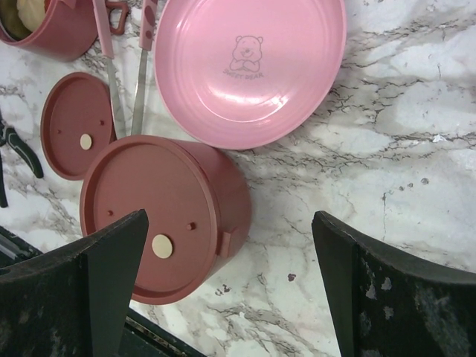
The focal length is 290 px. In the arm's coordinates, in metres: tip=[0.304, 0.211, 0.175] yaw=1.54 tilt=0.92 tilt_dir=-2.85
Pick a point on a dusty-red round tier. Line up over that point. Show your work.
Dusty-red round tier: at (190, 190)
Going straight down, the gripper lands at: (296, 197)
Error right in the picture ~ -0.064 m
Error up in the picture ~ 0.011 m
Picture right, in the arm's axes = (cos(yaw), sin(yaw)) = (cos(1.54), sin(1.54)) = (0.031, 1.000)
Picture up, in the arm's axes = (-sin(yaw), cos(yaw)) = (-1.000, 0.031)
Move = error right * picture right + error up * picture up = -0.064 * (0.031, 1.000) + 0.011 * (-1.000, 0.031) = (-0.013, -0.064) m
New position = tip + move = (0.304, 0.211) + (-0.013, -0.064) = (0.291, 0.147) m
Length of the move = sqrt((-0.013)**2 + (-0.064)**2) = 0.065 m
Already lined up (within 0.02 m)? 0.065 >= 0.02, so no
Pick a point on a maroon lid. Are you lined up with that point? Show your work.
Maroon lid: at (76, 118)
Going straight down, the gripper lands at: (296, 197)
Error right in the picture ~ -0.299 m
Error up in the picture ~ 0.104 m
Picture right, in the arm's axes = (cos(yaw), sin(yaw)) = (cos(1.54), sin(1.54)) = (0.031, 1.000)
Picture up, in the arm's axes = (-sin(yaw), cos(yaw)) = (-1.000, 0.031)
Move = error right * picture right + error up * picture up = -0.299 * (0.031, 1.000) + 0.104 * (-1.000, 0.031) = (-0.113, -0.296) m
New position = tip + move = (0.304, 0.211) + (-0.113, -0.296) = (0.191, -0.085) m
Length of the move = sqrt((-0.113)**2 + (-0.296)**2) = 0.317 m
Lined up (within 0.02 m)? 0.317 >= 0.02, so no
